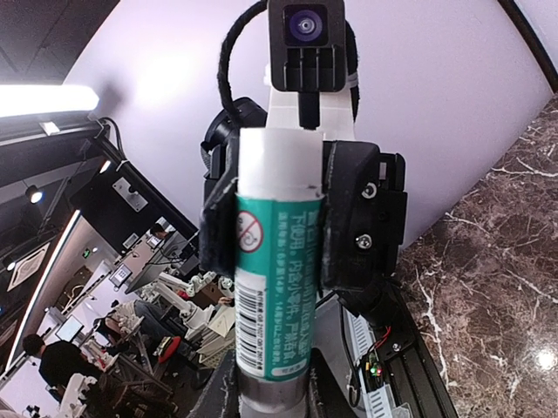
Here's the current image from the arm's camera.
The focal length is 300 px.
Verify: the spot at (500, 318) has smaller depth from the camera than the spot at (221, 199). Answer yes or no.
no
Which lies at a shorter distance from the camera: the spot at (410, 98) or the spot at (141, 389)?
spot at (410, 98)
2 in — is the spot at (246, 219) closer than that to the camera? Answer yes or no.
no
Is the distance from the camera to the spot at (287, 12) smaller than the distance from the camera to the spot at (203, 340)? Answer yes or no.
yes
